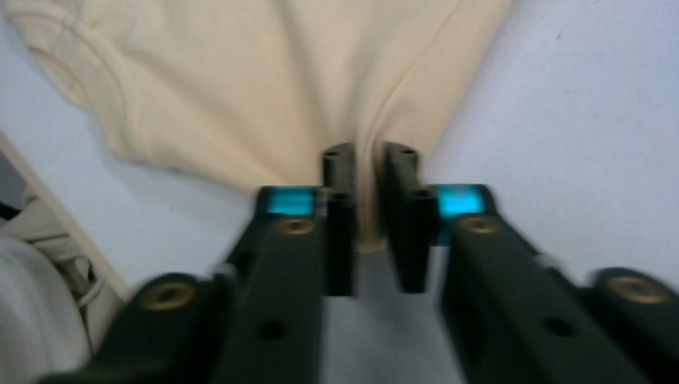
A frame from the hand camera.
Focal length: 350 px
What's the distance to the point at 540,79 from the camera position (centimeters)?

12.7 centimeters

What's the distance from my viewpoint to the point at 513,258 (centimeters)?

6.3 centimeters

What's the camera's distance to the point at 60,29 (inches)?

7.5 inches

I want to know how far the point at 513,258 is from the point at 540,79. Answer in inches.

3.7 inches

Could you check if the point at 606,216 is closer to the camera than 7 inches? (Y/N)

Y

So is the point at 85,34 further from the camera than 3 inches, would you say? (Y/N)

Y

